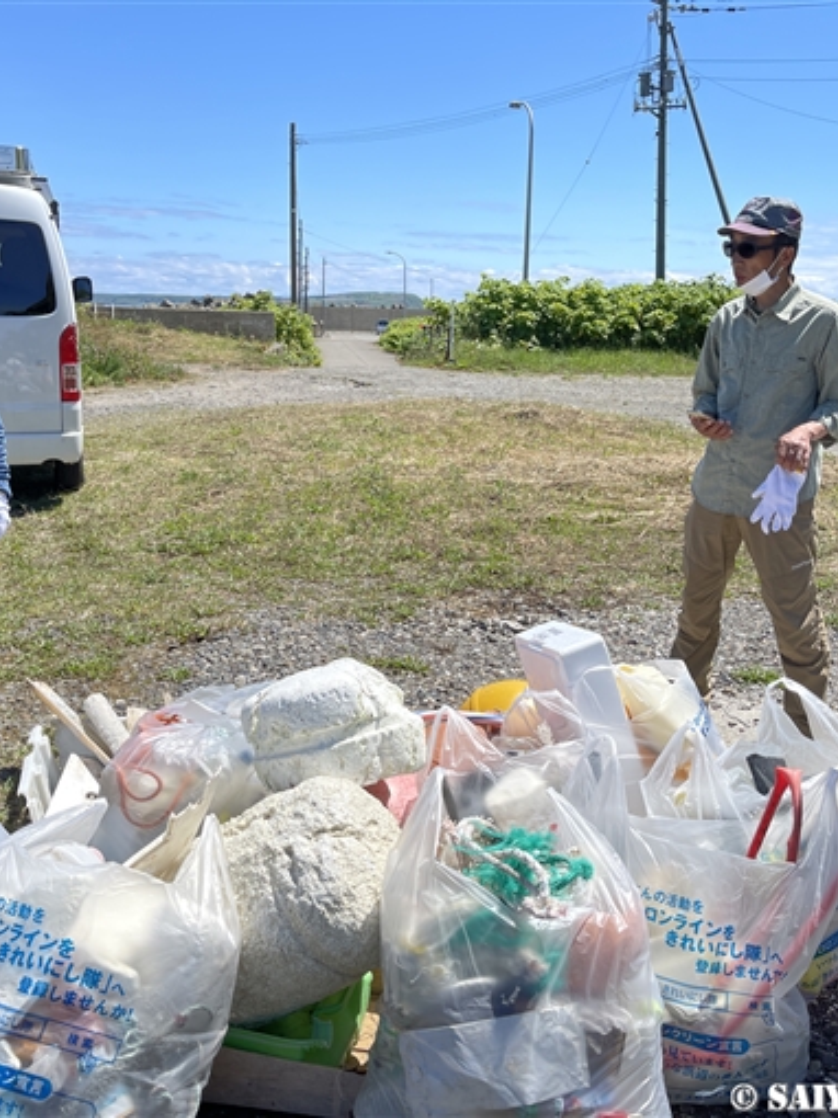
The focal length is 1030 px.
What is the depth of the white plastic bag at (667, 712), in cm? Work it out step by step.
Endpoints: (615, 665), (723, 748)
Actual size ≈ 37.6 cm
Size in the image = √((723 − 615)² + (748 − 665)²) = 136 px
Depth = focal length × actual size ÷ size in the image = 1030 × 37.6 ÷ 136 = 284.8 cm
